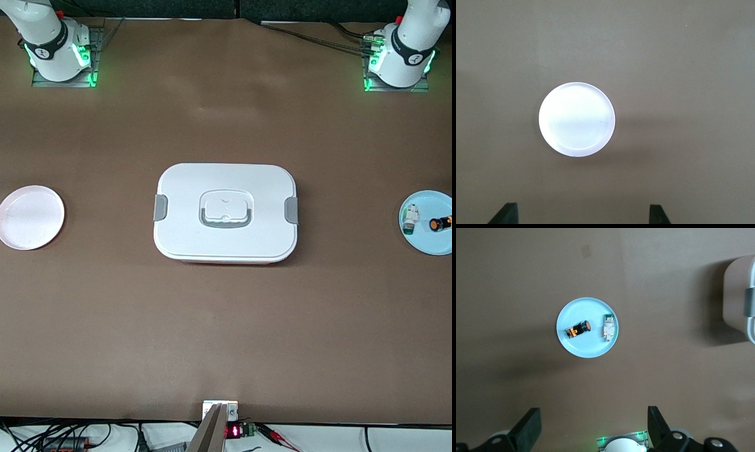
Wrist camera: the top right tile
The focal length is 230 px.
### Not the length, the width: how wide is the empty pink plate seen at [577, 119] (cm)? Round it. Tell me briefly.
Just about 19 cm.

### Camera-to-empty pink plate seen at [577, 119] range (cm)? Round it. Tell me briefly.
About 56 cm.

